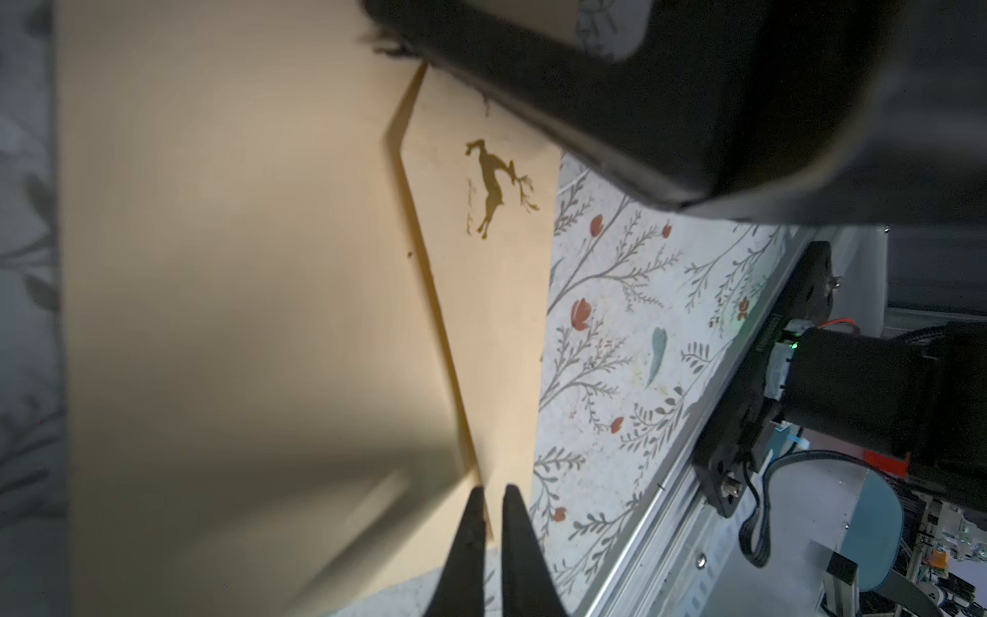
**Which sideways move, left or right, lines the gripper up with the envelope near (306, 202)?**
Left.

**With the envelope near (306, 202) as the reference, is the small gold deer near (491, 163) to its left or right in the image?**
Right.

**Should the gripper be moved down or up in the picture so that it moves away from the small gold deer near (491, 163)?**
Down.

